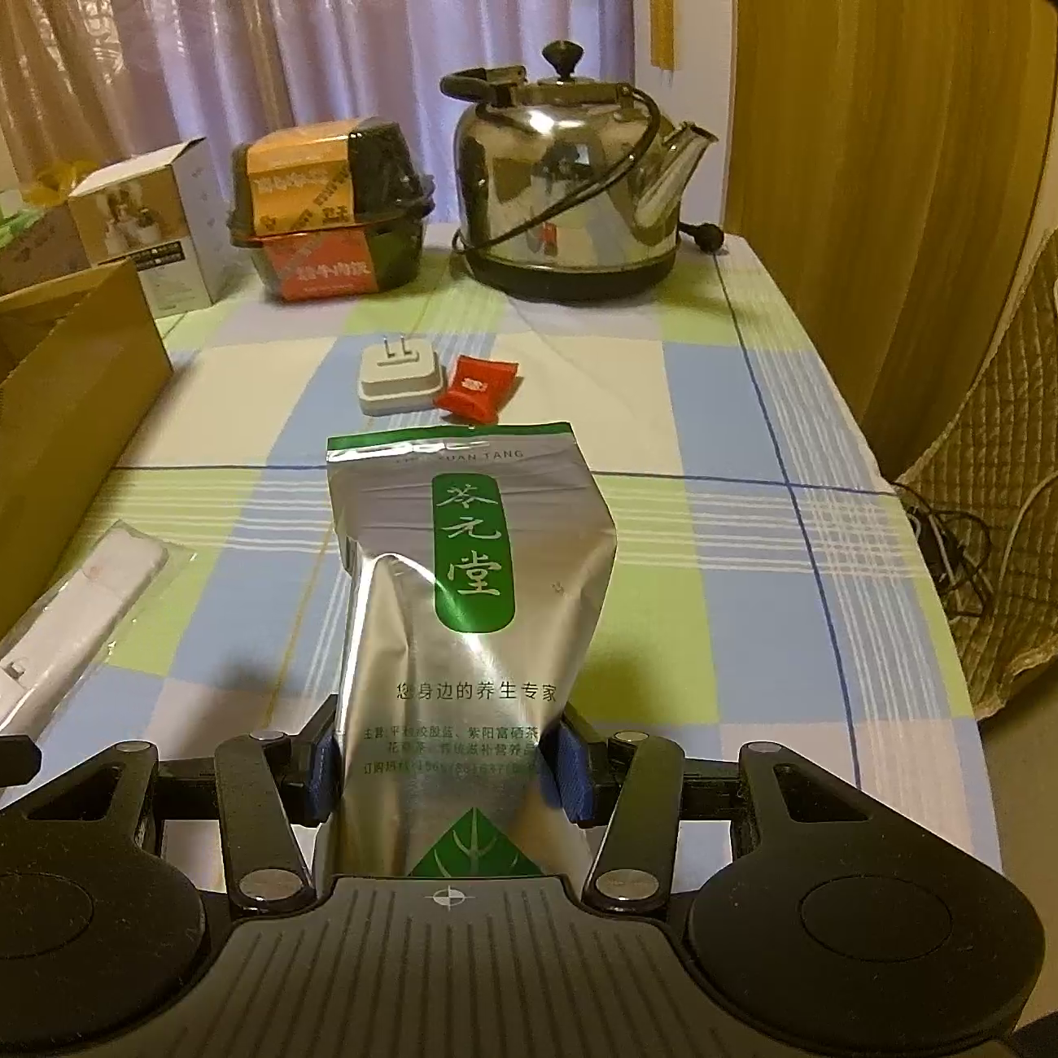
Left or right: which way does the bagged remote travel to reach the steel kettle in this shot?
right
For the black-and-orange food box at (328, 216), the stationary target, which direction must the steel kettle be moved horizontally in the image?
left
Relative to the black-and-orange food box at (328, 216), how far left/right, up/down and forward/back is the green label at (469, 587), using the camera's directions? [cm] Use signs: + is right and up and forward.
[11.0, -31.6, -35.3]
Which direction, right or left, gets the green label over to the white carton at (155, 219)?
left
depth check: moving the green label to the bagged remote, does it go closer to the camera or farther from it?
farther
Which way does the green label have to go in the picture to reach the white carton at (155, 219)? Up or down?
up
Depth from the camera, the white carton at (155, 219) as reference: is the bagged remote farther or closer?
closer
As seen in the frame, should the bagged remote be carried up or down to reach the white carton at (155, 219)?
up
